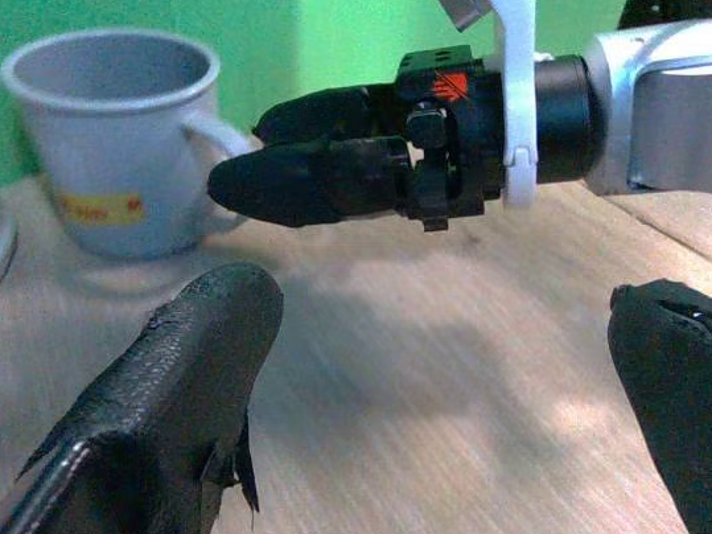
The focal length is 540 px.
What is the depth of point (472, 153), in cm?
18.0
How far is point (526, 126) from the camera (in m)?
0.175
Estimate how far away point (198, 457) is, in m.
0.071
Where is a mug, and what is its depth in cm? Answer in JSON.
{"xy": [108, 138], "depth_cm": 20.1}
